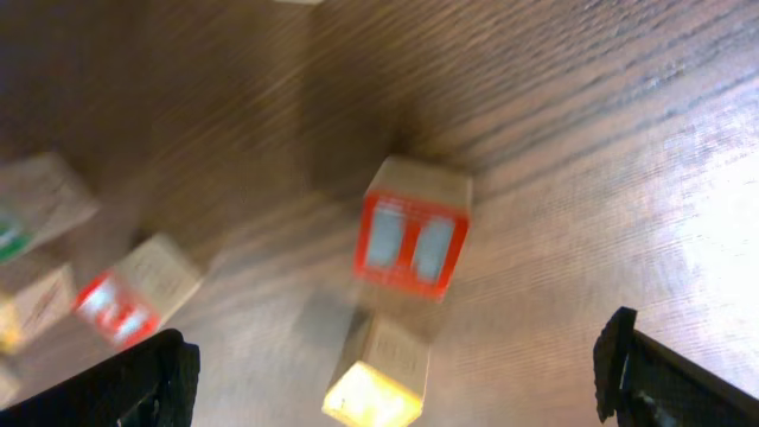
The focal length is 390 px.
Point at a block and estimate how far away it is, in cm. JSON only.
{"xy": [418, 199], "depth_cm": 10.5}
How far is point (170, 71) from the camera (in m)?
0.134
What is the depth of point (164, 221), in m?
0.166
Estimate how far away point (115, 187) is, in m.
0.163
